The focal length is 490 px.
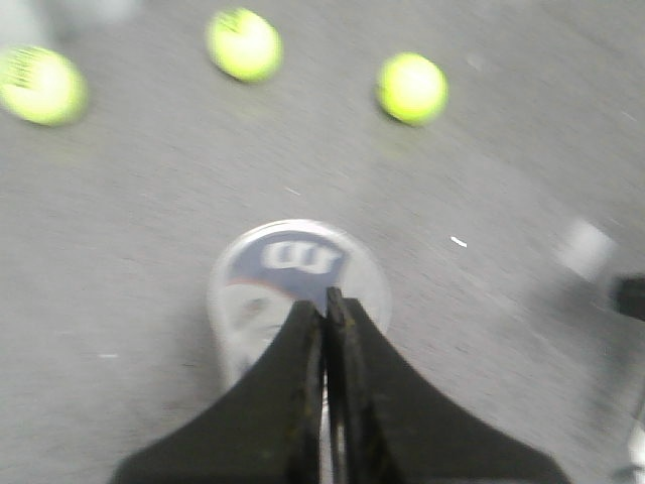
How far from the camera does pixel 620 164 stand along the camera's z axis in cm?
55.9

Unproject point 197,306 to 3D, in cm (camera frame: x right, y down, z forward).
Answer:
(-10.8, 7.4, 42.4)

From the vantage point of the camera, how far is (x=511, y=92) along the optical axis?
605mm

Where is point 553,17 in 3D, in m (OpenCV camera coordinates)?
(0.320, -0.280, 0.692)

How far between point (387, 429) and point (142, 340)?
378mm

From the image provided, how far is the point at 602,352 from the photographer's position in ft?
1.440

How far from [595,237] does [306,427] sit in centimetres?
51.1

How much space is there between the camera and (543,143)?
56.4 centimetres

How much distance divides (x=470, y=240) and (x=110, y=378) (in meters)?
0.341

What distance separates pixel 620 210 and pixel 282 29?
43.8 cm

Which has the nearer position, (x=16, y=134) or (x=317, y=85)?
(x=16, y=134)

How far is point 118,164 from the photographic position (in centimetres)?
49.0

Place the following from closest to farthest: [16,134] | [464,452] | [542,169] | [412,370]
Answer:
[464,452] < [412,370] < [16,134] < [542,169]

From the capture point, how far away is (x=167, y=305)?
0.422m

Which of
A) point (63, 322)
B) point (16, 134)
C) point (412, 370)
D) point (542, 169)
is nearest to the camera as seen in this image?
point (412, 370)

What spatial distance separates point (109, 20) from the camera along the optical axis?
59.0cm

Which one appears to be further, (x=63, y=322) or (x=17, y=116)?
(x=17, y=116)

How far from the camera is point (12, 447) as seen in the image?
1.164 ft

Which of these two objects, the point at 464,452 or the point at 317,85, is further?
the point at 317,85

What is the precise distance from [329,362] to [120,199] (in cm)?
40.8

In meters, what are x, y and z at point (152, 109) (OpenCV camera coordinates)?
(-0.182, -0.118, 0.531)

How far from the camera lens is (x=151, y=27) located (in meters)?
0.595

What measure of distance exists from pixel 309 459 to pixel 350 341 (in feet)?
0.085
